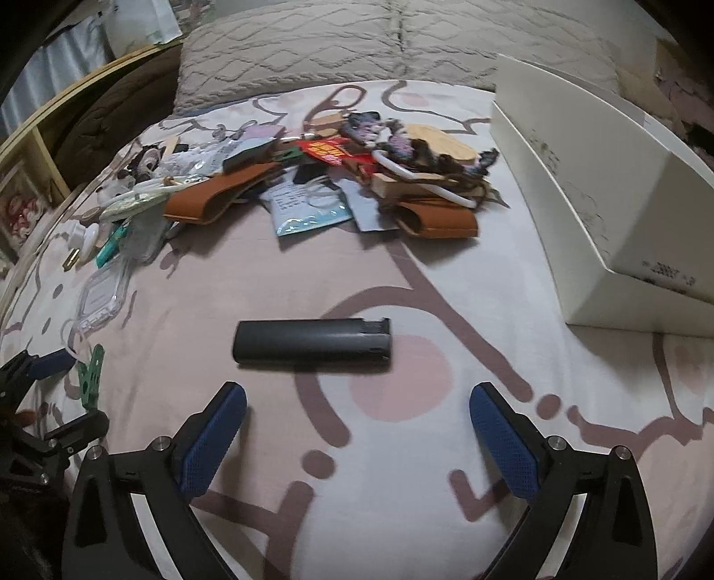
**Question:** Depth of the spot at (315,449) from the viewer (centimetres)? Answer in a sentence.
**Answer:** The spot at (315,449) sits about 10.3 cm away.

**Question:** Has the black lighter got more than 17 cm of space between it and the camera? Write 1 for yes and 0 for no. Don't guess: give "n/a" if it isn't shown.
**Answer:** 0

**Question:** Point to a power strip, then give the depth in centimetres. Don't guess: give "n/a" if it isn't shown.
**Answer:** n/a

